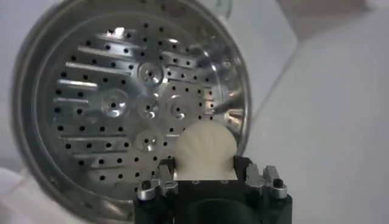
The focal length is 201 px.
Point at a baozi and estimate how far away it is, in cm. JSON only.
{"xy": [205, 150], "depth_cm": 23.3}
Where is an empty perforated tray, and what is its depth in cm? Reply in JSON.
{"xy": [131, 109], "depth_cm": 29.9}
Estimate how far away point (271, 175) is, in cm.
16.8
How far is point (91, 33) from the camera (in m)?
0.27
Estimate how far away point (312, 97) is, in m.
0.53
